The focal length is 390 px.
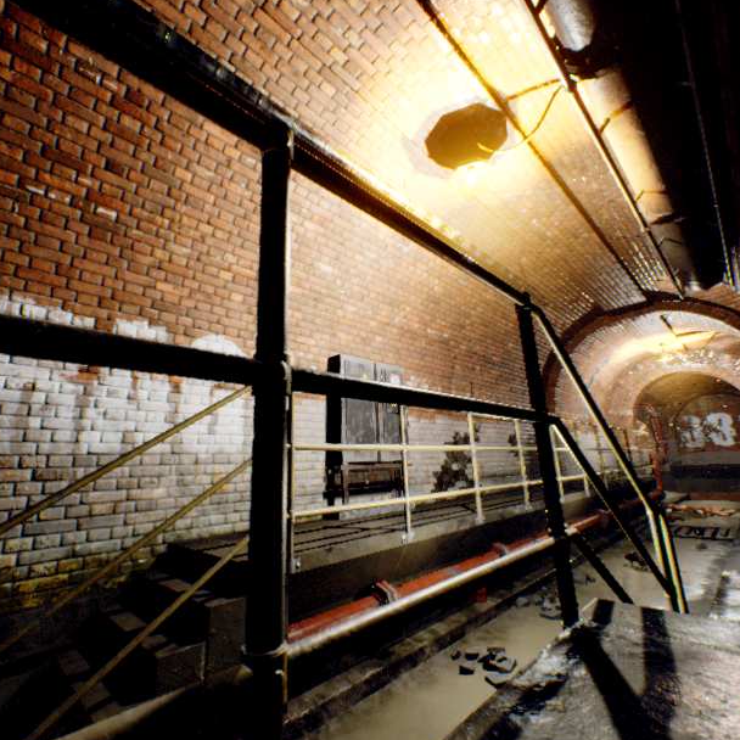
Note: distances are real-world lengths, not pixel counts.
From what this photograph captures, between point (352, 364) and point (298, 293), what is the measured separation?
108 centimetres

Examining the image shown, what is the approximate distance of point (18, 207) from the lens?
9.46 ft

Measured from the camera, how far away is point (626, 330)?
10210mm

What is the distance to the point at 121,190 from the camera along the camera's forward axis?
10.7ft

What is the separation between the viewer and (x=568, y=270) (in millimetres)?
6832

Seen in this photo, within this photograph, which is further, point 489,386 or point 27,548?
point 489,386

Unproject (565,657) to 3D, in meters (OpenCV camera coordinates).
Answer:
(0.56, 0.82, 1.12)

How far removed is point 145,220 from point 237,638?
131 inches

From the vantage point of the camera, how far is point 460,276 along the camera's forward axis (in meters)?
6.22

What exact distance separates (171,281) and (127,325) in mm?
571

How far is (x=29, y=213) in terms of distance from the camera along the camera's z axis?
2.93 m

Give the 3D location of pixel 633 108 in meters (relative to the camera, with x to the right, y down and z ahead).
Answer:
(1.60, -1.59, 2.34)

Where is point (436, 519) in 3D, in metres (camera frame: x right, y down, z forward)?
(0.69, 1.56, 4.09)

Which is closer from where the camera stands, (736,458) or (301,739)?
(301,739)

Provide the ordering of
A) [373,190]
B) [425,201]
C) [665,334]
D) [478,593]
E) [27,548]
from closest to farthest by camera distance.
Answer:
1. [27,548]
2. [478,593]
3. [373,190]
4. [425,201]
5. [665,334]

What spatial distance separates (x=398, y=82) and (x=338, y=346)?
290 centimetres

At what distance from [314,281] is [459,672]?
158 inches

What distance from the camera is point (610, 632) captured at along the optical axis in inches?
50.1

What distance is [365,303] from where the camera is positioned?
17.6 feet

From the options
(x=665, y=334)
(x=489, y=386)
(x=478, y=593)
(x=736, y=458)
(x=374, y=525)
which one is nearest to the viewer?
(x=374, y=525)

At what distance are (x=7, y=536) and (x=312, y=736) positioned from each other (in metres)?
2.39

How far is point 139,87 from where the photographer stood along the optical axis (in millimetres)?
2972

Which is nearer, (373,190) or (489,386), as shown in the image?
(373,190)
